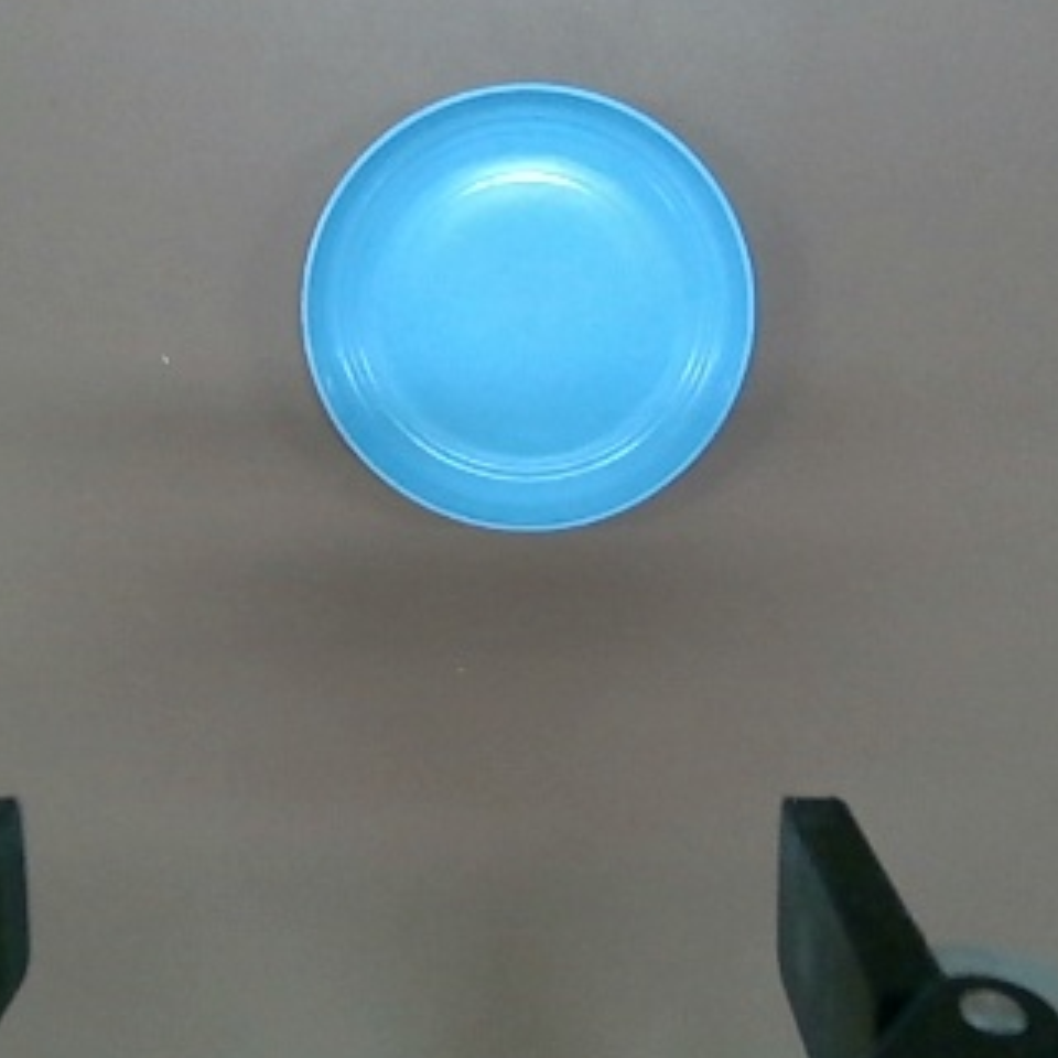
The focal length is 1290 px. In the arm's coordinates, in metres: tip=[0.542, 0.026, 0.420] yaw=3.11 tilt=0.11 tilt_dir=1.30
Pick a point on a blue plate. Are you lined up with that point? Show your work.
Blue plate: at (530, 285)
Spot straight below the gripper: (488, 298)
Gap right in the image ≈ 0.019 m
Gap up in the image ≈ 0.006 m
Image right, in the arm's axes = (cos(yaw), sin(yaw)) = (cos(3.11), sin(3.11)) = (-1.000, 0.032)
Image up, in the arm's axes = (-sin(yaw), cos(yaw)) = (-0.032, -1.000)
Move = gap right · image right + gap up · image up = 0.019 · (-1.000, 0.032) + 0.006 · (-0.032, -1.000) = (-0.019, -0.005) m
New position = tip + move = (0.542, 0.026) + (-0.019, -0.005) = (0.523, 0.021) m
Length of the move = √((-0.019)² + (-0.005)²) = 0.01965 m
Lined up (within 0.02 m)? 0.01965 < 0.02, so yes
